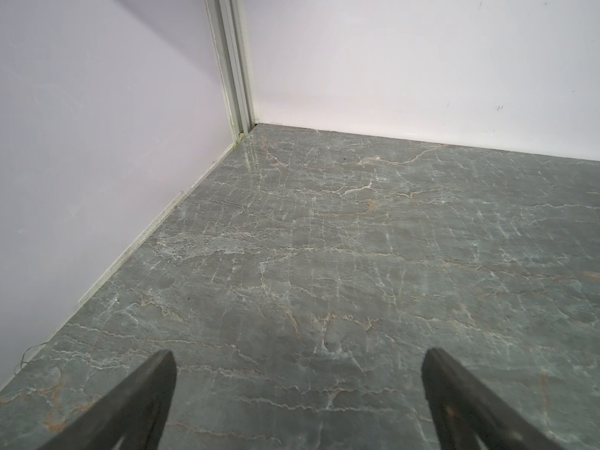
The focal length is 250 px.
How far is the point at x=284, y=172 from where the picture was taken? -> 13.4 inches
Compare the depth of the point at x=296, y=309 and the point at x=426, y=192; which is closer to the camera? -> the point at x=296, y=309
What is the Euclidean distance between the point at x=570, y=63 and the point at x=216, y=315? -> 18.7 inches
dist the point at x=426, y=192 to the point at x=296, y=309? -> 8.0 inches
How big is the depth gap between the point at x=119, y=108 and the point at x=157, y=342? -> 3.0 inches
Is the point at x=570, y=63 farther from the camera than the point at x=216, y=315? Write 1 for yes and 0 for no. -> 1
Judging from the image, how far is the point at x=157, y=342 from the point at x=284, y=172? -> 9.0 inches
